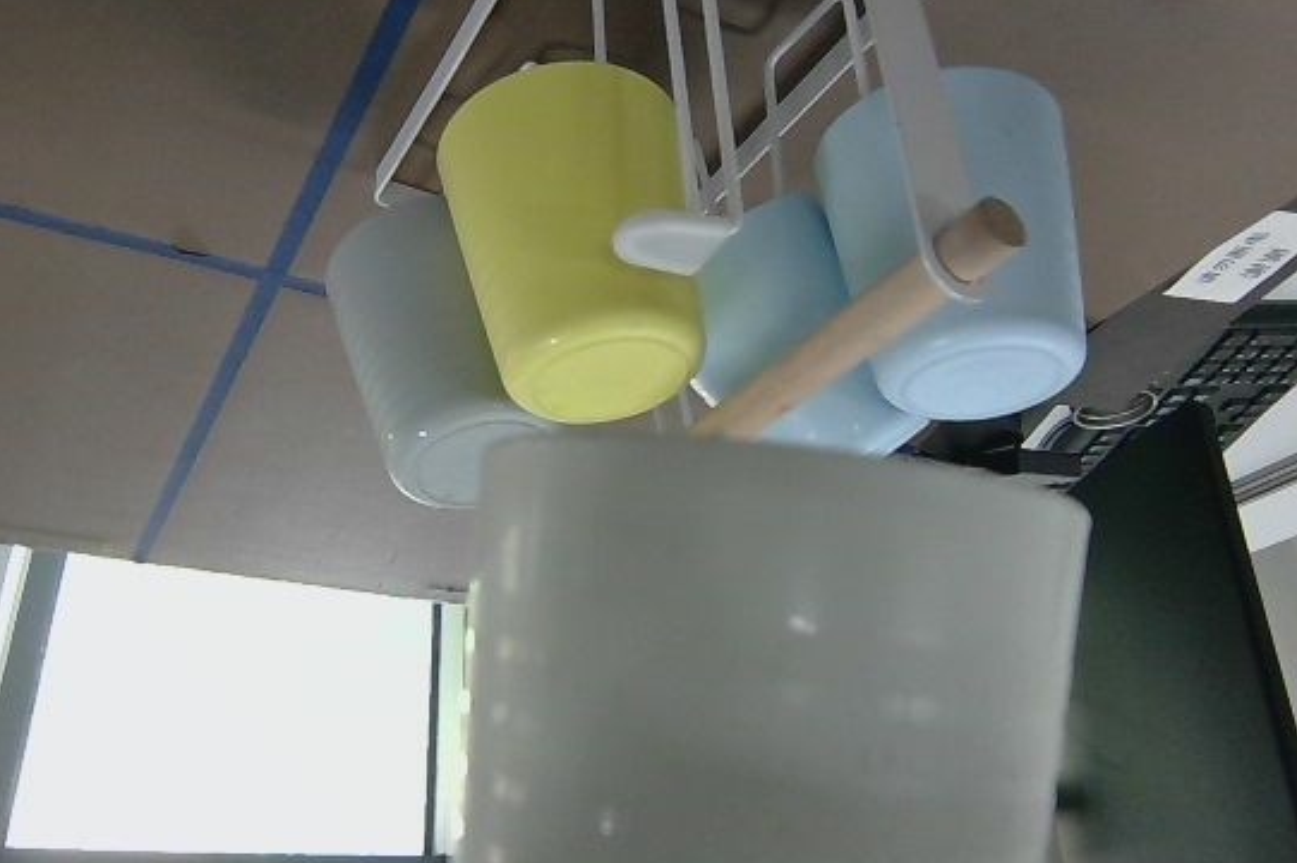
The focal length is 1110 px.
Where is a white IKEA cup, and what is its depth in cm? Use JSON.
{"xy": [770, 670], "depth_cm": 10.6}
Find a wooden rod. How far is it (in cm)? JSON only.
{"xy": [984, 233], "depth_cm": 23.1}
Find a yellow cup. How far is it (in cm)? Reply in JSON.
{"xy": [564, 149], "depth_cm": 29.6}
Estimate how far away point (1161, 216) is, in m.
0.515
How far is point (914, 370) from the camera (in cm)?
30.8
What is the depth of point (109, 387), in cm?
59.9
